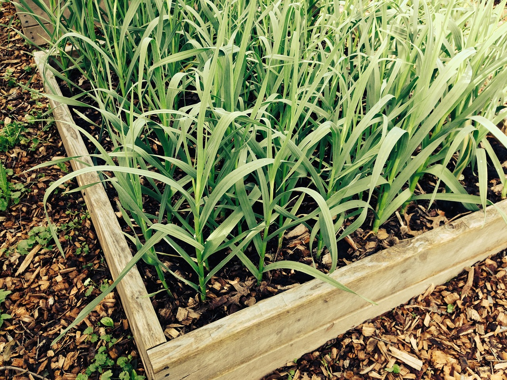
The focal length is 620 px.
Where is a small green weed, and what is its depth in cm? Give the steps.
Position in the image: (35, 240)
Edges: (16, 249), (50, 232)
Size in pixels = √((50 - 16)² + (249 - 232)²) = 38 px
True size ≈ 8.5 cm
Depth = focal length × true size / size in pixels = 620 × 8.5 / 38 = 138.7 cm
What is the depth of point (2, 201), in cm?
141.0
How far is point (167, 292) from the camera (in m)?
1.13
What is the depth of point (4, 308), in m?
1.26
